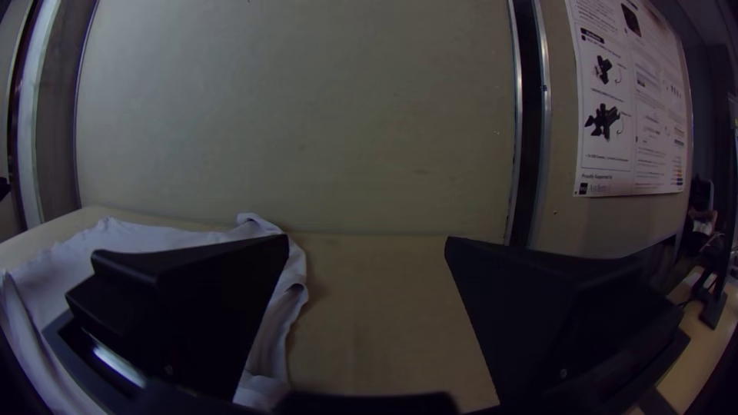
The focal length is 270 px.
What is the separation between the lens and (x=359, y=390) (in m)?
0.176

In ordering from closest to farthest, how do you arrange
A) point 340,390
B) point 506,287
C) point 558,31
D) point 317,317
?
point 506,287 < point 340,390 < point 317,317 < point 558,31

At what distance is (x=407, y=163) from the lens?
1.847 ft

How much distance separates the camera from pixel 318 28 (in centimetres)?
51.9

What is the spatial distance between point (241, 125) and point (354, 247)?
0.368m

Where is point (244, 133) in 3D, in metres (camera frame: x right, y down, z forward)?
(-0.278, -0.095, 0.549)

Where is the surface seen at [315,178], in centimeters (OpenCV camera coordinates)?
(-11.3, 0.7, 56.5)

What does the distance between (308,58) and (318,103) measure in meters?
0.105

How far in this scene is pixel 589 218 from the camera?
58.3 cm

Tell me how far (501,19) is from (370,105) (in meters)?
0.411

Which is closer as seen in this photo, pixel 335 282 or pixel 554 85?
pixel 335 282

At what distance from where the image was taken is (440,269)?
0.410 m

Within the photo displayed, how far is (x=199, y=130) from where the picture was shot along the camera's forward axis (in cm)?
54.5

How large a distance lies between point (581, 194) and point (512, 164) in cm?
27.3

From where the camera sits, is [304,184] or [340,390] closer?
[340,390]

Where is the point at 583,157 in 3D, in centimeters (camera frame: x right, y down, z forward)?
(60.0, -5.0, 55.2)

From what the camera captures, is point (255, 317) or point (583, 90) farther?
point (583, 90)

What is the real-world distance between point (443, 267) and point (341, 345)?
0.786ft

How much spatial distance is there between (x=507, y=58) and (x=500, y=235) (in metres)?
0.439

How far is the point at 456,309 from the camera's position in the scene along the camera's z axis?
0.298m

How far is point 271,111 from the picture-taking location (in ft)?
1.782

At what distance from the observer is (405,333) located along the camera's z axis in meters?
0.256

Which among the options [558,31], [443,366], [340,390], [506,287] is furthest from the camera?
[558,31]
